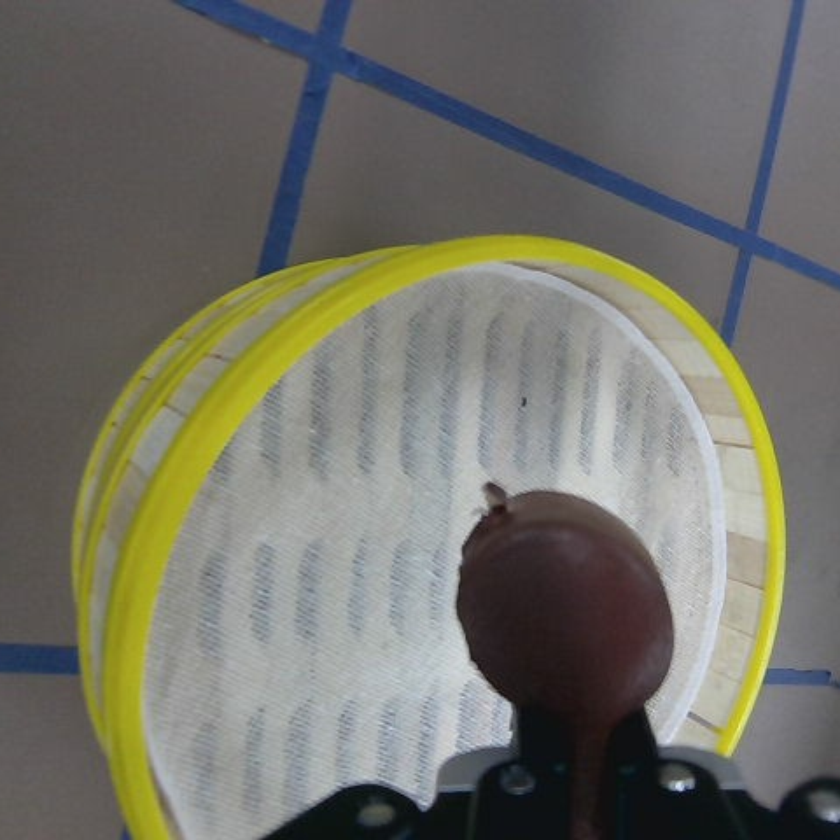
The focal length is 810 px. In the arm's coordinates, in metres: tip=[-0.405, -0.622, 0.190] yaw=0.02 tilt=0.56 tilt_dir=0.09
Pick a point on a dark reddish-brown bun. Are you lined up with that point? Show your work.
Dark reddish-brown bun: at (560, 613)
Going straight down, the gripper lands at: (372, 590)
Error right in the image: about -0.019 m (as if seen from straight overhead; perspective puts the point's pixel right of the landing spot)
Error up in the image: about 0.030 m (as if seen from straight overhead; perspective puts the point's pixel below the landing spot)
Image right, in the arm's axes = (cos(yaw), sin(yaw)) = (cos(0.02), sin(0.02)) = (1.000, 0.020)
Image up, in the arm's axes = (-sin(yaw), cos(yaw)) = (-0.020, 1.000)
Move = error right * image right + error up * image up = -0.019 * (1.000, 0.020) + 0.030 * (-0.020, 1.000) = (-0.020, 0.030) m
New position = tip + move = (-0.405, -0.622) + (-0.020, 0.030) = (-0.425, -0.592) m
Length of the move = sqrt((-0.020)^2 + 0.030^2) = 0.036 m
Lined up (within 0.02 m)? 0.036 >= 0.02, so no
